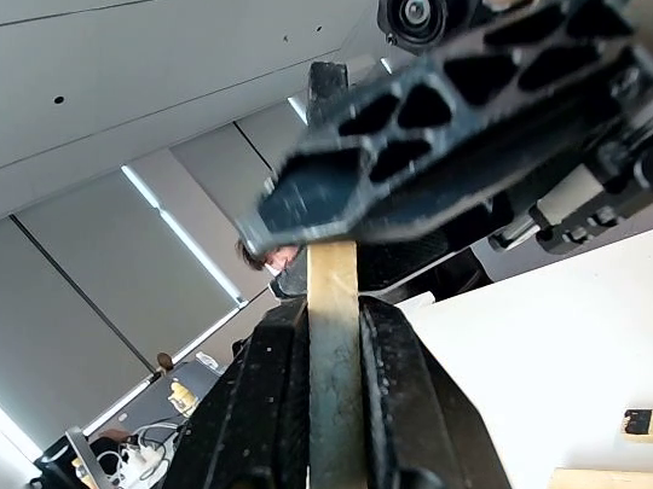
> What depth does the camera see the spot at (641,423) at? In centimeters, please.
about 27.4 centimeters
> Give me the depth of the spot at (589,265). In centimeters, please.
about 50.9 centimeters
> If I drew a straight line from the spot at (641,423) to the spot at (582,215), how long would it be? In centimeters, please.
about 28.1 centimeters
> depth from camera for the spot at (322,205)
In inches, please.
about 3.3 inches
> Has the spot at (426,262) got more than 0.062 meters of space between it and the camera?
yes
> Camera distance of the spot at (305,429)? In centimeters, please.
about 6.9 centimeters
